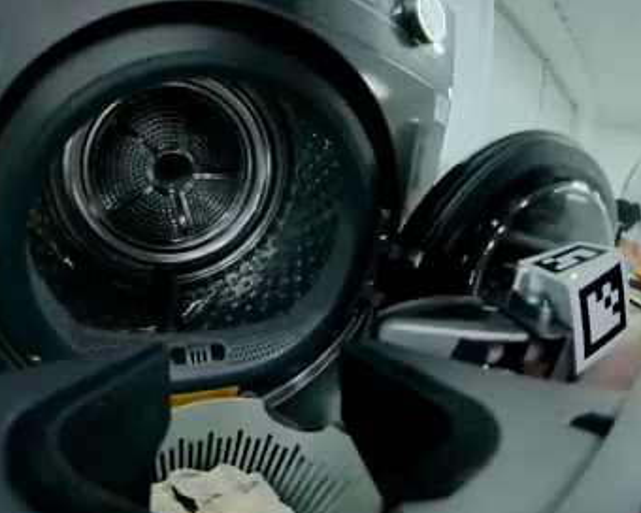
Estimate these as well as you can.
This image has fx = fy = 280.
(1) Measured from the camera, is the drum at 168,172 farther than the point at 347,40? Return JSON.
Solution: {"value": true}
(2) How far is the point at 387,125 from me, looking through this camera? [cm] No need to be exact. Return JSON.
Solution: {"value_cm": 29}
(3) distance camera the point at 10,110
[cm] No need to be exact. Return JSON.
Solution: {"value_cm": 11}
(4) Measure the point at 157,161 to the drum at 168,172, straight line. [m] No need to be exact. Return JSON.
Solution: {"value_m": 0.04}
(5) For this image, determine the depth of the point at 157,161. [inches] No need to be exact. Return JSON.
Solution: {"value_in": 22}
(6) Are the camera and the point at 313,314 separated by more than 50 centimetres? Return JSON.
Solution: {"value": false}
